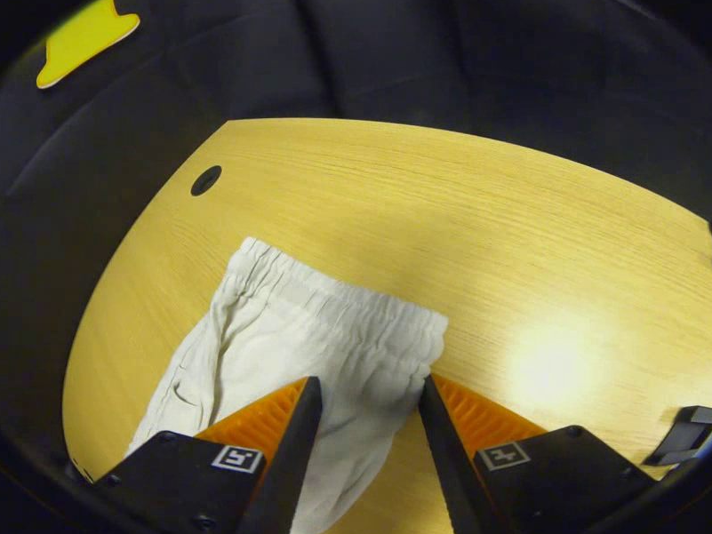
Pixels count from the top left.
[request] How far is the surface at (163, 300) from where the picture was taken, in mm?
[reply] I'd say 262mm.
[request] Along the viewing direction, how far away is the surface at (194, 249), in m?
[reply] Maybe 0.286m.
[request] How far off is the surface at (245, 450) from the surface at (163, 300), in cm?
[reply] Approximately 26.3cm.
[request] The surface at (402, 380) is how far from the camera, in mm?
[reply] Somewhere near 146mm.
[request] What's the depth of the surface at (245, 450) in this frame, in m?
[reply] It's 0.070m away.
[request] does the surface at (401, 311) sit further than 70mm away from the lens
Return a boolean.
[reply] True
